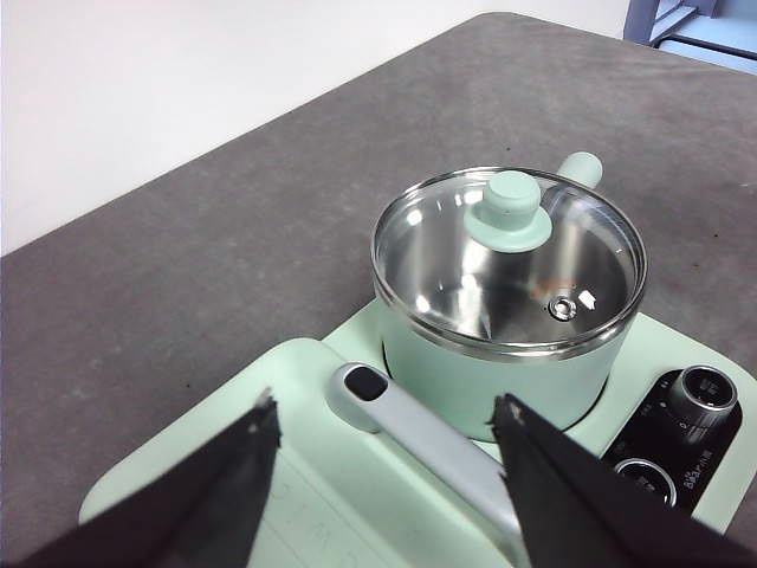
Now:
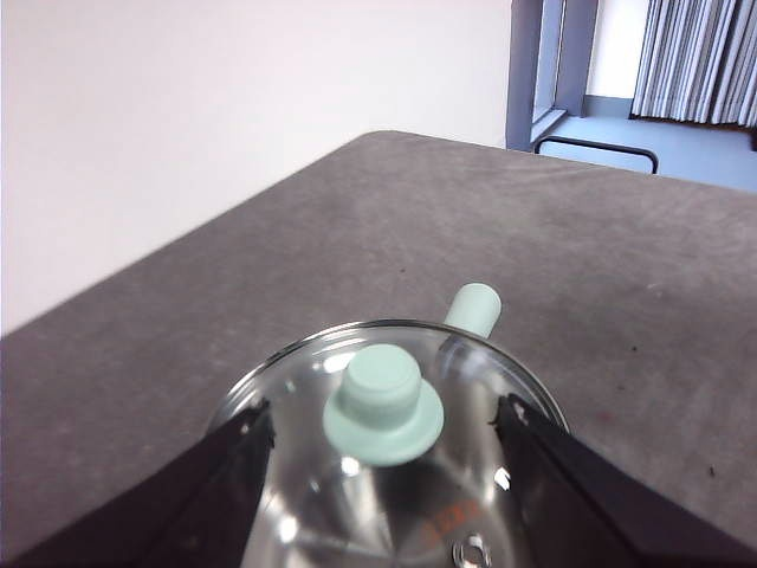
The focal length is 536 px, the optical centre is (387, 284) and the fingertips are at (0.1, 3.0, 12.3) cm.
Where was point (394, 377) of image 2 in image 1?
[522, 190]
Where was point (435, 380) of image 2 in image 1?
[546, 210]
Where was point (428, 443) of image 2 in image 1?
[539, 242]
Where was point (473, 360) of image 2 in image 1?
[575, 206]
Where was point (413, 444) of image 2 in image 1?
[527, 241]
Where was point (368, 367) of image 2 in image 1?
[503, 182]
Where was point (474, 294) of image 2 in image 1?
[581, 160]
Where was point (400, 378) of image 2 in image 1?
[526, 191]
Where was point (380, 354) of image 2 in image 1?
[512, 175]
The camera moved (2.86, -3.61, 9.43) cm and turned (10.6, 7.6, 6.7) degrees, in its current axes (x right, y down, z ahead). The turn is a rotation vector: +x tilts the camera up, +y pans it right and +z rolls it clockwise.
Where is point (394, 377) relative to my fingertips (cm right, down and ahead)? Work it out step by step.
Match in image 1: (522, 190)
Lens distortion: small
Without the rotation = (522, 190) rotated by (-10.6, -7.6, -6.7) degrees = (441, 281)
Disparity in y = 281 - 377 = -96 px
Pixels from centre = 281 - 284 = -3 px
Depth = (focal length * move down - pixels from centre * move ahead) / disparity = (536 * (-3.61) - (-3) * 9.43) / (-96) = (-1934.96 - (-28.29)) / (-96) = -1906.67 / (-96) = 19.9 cm
Right of the camera = (x - centre x) * depth / focal length = (394 - 387) * 19.9 / 536 = 0.3 cm
Down from the camera = (y - centre y) * depth / focal length = (377 - 284) * 19.9 / 536 = 3.5 cm
From the fingertips = (right, down, depth) - fingertips = (0.3, 3.5, 19.9) - (0.1, 3.0, 12.3) = (0.2, 0.5, 7.6) cm
Would closing now pinch that exact spot? no
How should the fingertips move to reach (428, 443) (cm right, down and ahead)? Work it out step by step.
Match in image 1: (539, 242)
Lens distortion: small
Without the rotation = (539, 242) rotated by (-10.6, -7.6, -6.7) degrees = (465, 328)
Disparity in y = 328 - 443 = -115 px
Pixels from centre = 328 - 284 = 44 px
Depth = (focal length * move down - pixels from centre * move ahead) / disparity = (536 * (-3.61) - 44 * 9.43) / (-115) = (-1934.96 - 414.92) / (-115) = -2349.88 / (-115) = 20.4 cm
Right of the camera = (x - centre x) * depth / focal length = (428 - 387) * 20.4 / 536 = 1.6 cm
Down from the camera = (y - centre y) * depth / focal length = (443 - 284) * 20.4 / 536 = 6.1 cm
From the fingertips = (right, down, depth) - fingertips = (1.6, 6.1, 20.4) - (0.1, 3.0, 12.3) = (1.5, 3.1, 8.1) cm
Would closing now pinch that exact spot? no
